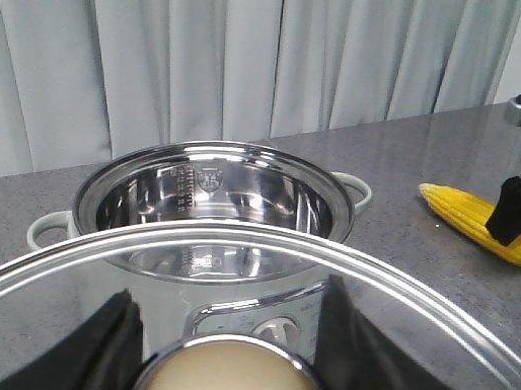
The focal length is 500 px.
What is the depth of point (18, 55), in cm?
64.4
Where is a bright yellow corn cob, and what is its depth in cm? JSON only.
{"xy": [463, 210], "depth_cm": 62.5}
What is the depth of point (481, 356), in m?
0.154
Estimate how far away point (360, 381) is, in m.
0.093
